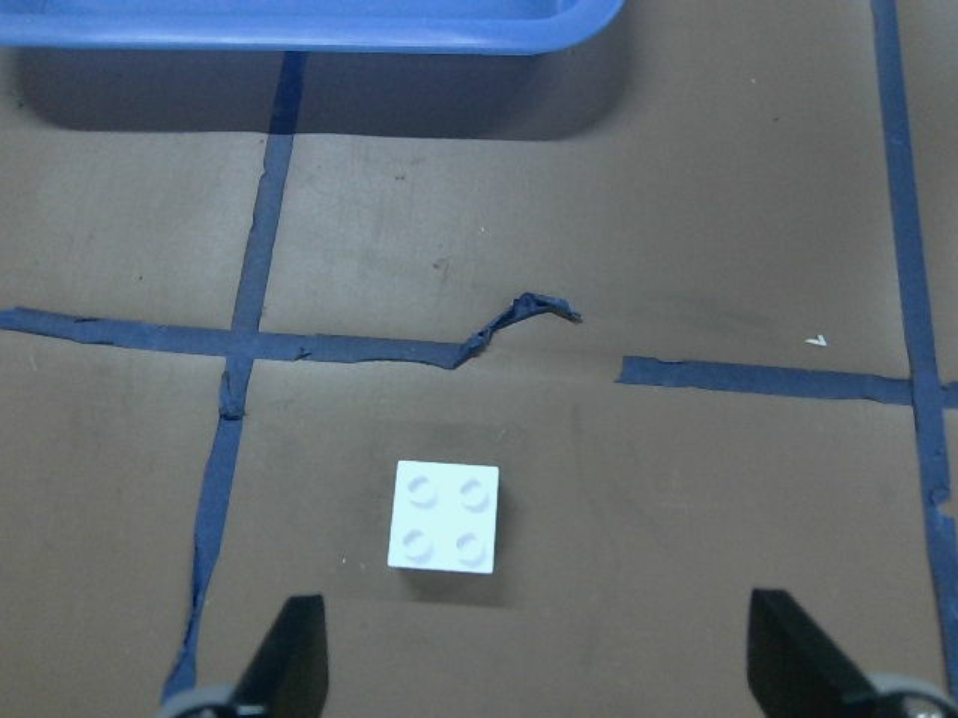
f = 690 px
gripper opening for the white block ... 31 millimetres
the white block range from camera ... 212 millimetres
